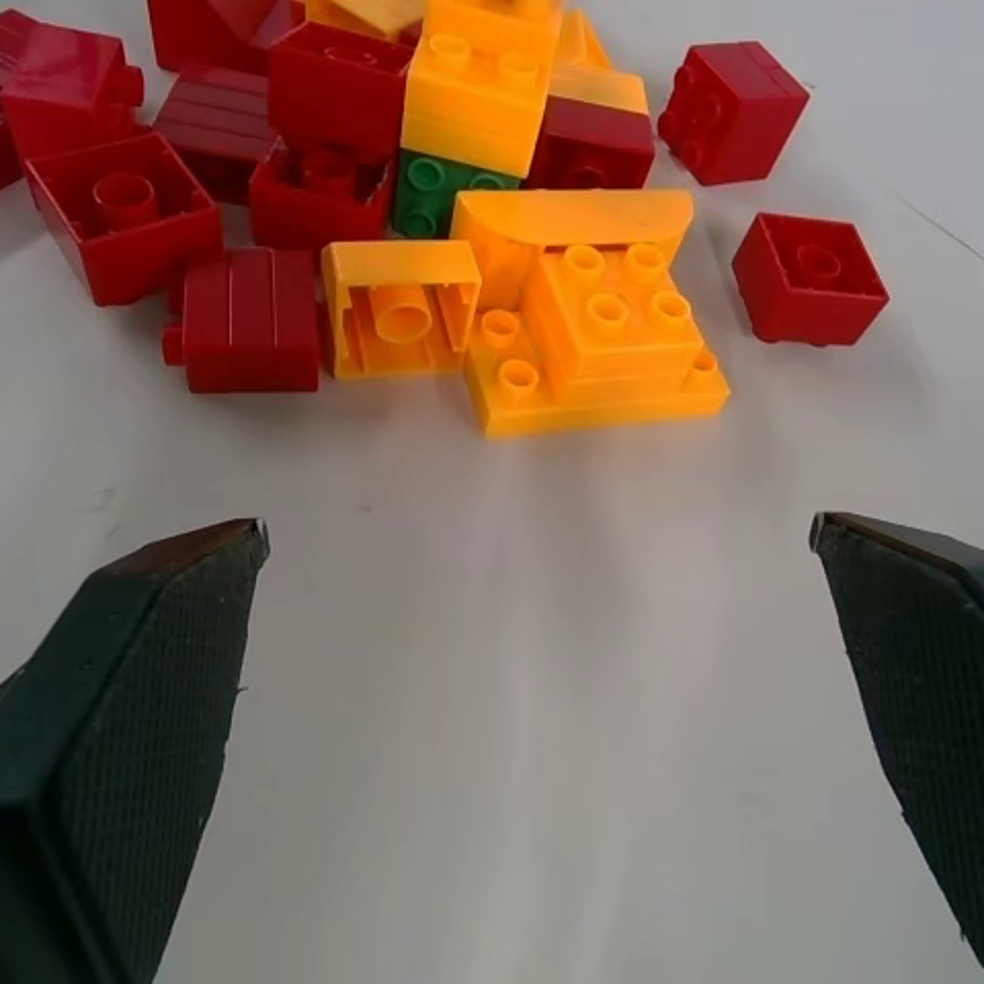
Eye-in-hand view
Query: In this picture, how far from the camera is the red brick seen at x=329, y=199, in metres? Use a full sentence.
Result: Along the camera's viewing axis, the red brick seen at x=329, y=199 is 0.186 metres out.
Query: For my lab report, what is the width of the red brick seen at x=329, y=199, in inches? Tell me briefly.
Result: The red brick seen at x=329, y=199 is roughly 0.9 inches across.
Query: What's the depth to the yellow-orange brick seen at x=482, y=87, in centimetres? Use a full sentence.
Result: The yellow-orange brick seen at x=482, y=87 lies at roughly 18.0 centimetres from the camera.
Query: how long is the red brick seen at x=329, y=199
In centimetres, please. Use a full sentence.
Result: At full length, the red brick seen at x=329, y=199 measures close to 3.2 centimetres.
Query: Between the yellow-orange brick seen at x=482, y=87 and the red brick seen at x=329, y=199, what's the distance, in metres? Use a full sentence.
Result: The straight-line distance between the yellow-orange brick seen at x=482, y=87 and the red brick seen at x=329, y=199 is 0.043 metres.
